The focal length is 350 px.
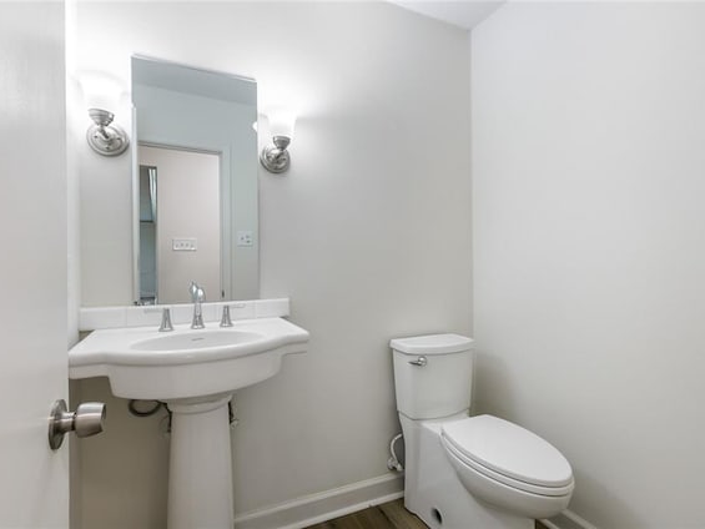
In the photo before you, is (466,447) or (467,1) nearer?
(466,447)

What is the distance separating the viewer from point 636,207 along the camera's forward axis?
1.28 m

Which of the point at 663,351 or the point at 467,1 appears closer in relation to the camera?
the point at 663,351

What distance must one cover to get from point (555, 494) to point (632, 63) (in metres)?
1.49

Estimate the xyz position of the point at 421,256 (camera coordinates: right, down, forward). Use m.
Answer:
(0.35, -0.04, 1.83)

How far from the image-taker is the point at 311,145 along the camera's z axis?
1.57m

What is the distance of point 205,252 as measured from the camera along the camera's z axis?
1436 mm

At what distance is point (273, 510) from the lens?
4.84ft

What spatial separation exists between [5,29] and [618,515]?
201 centimetres

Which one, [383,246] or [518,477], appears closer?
[518,477]

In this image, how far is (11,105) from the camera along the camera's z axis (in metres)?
0.36

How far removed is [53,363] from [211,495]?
91 centimetres

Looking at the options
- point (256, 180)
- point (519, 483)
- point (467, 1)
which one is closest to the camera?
point (519, 483)

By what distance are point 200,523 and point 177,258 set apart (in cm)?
92

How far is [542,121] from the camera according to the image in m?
1.60

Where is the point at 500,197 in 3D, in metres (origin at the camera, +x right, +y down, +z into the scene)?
(0.75, -0.34, 1.80)

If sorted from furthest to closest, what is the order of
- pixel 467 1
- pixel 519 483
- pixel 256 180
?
pixel 467 1 → pixel 256 180 → pixel 519 483

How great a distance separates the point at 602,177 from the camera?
138 cm

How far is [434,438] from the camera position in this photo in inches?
59.4

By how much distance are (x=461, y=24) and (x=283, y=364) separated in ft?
6.52

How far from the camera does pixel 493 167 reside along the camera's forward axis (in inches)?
72.6

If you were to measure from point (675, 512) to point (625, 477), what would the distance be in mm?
147

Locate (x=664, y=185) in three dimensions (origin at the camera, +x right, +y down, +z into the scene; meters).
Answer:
(1.05, -0.27, 1.21)
